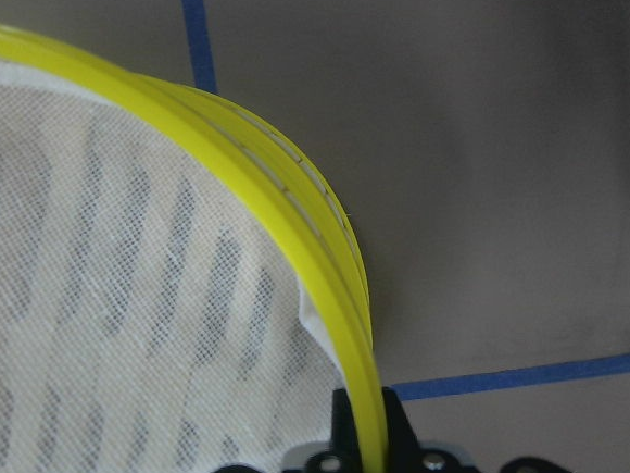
1. Now find how far point x=400, y=221 is from point x=512, y=472.
[A] 31.3 cm
[B] 7.1 cm
[C] 14.9 cm
[C]
2. At what distance from the camera does point x=512, y=472 appear?
[A] 33.9 cm
[B] 19.0 cm
[C] 10.6 cm
[C]
3. Work out how far point x=487, y=162 is from the camera's viewpoint.
[A] 10.8 cm
[B] 23.7 cm
[C] 4.9 cm
[D] 52.2 cm
[B]
4. Camera-to-point x=400, y=460 range?
[A] 5.5 cm
[B] 24.9 cm
[C] 11.7 cm
[D] 52.9 cm
[C]
